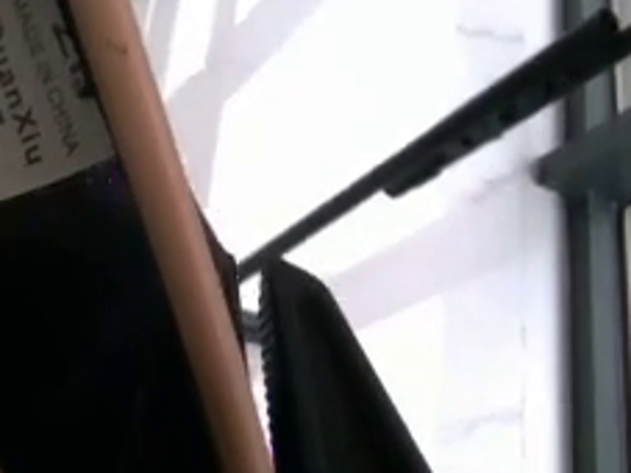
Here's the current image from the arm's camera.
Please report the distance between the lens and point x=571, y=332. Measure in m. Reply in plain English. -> The distance between the lens and point x=571, y=332 is 1.87 m.
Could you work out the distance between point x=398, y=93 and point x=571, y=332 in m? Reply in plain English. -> From point x=398, y=93 to point x=571, y=332 it is 0.58 m.
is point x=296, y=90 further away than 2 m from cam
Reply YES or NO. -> NO
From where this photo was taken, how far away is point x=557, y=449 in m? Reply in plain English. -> The camera is separated from point x=557, y=449 by 1.75 m.
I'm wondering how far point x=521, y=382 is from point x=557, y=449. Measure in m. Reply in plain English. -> The 3D distance between point x=557, y=449 and point x=521, y=382 comes to 0.14 m.
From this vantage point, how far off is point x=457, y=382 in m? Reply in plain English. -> The depth of point x=457, y=382 is 1.72 m.
